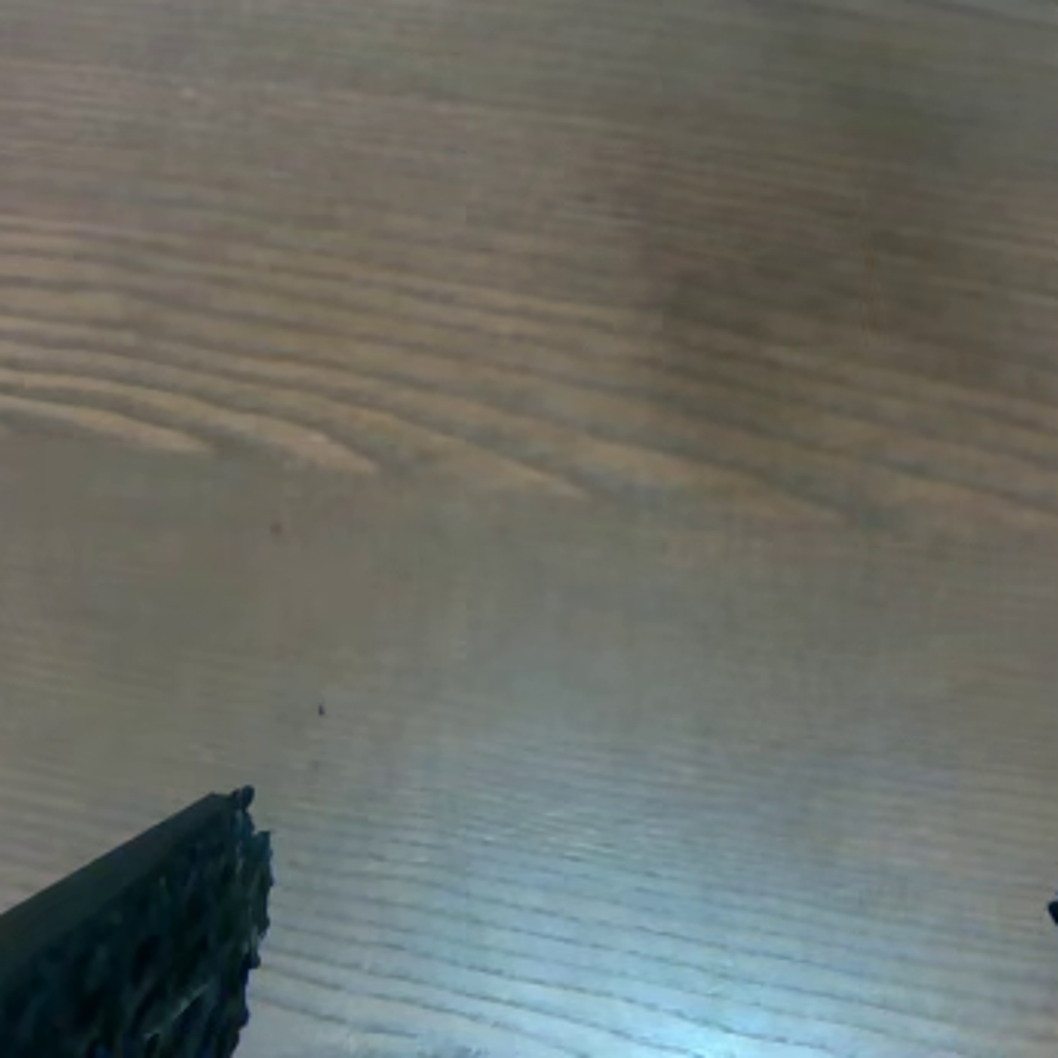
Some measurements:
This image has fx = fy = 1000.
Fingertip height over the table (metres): 0.237
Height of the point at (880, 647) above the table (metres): 0.000
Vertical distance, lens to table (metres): 0.336
